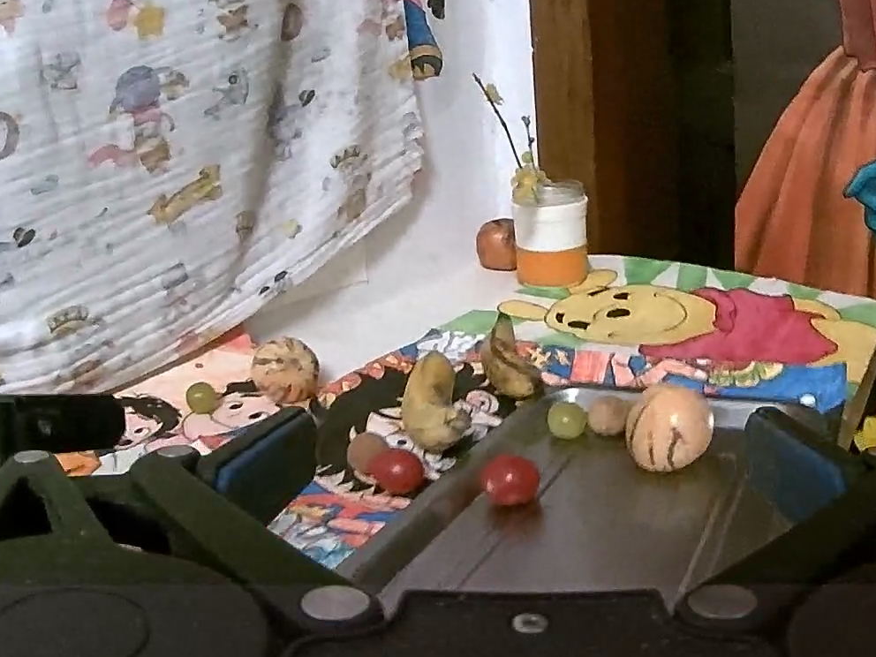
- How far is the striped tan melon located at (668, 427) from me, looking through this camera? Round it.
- roughly 0.36 metres
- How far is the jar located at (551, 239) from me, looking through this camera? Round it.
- roughly 0.70 metres
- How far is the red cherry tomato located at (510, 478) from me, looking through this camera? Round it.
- roughly 0.35 metres
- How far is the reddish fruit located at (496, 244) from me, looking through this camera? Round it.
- roughly 0.77 metres
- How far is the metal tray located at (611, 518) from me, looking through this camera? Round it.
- roughly 0.34 metres
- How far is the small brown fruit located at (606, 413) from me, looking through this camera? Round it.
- roughly 0.42 metres
